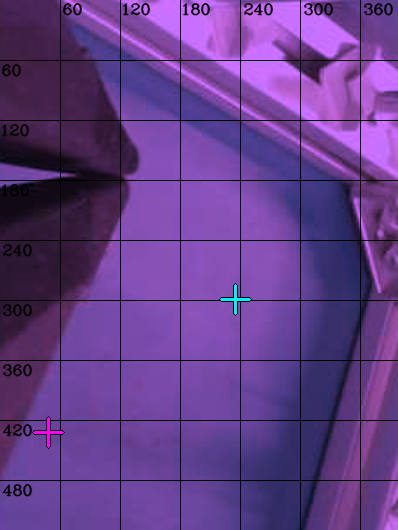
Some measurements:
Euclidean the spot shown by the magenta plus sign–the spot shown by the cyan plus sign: 7 cm
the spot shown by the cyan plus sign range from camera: 33 cm
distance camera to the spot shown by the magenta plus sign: 29 cm
